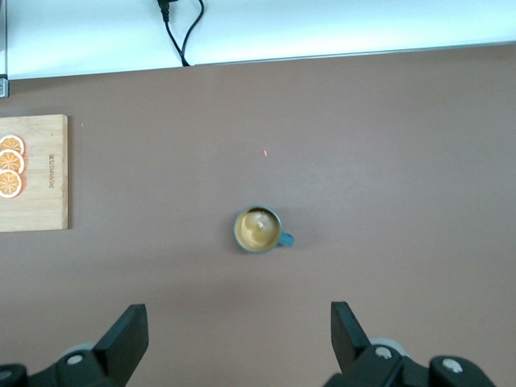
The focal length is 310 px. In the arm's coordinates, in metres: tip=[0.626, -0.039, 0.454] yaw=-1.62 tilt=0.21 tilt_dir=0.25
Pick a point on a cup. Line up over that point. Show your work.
Cup: at (259, 233)
Spot straight below the gripper: (266, 244)
Offset right in the image ≈ -0.014 m
Offset up in the image ≈ 0.021 m
Image right, in the arm's axes = (cos(yaw), sin(yaw)) = (cos(-1.62), sin(-1.62)) = (-0.049, -0.999)
Image up, in the arm's axes = (-sin(yaw), cos(yaw)) = (0.999, -0.049)
Move = offset right × image right + offset up × image up = -0.014 × (-0.049, -0.999) + 0.021 × (0.999, -0.049) = (0.022, 0.013) m
New position = tip + move = (0.626, -0.039) + (0.022, 0.013) = (0.648, -0.026) m
Distance to move = √(0.022² + 0.013²) = 0.026 m
Already lined up (within 0.02 m)? 0.026 ≥ 0.02, so no
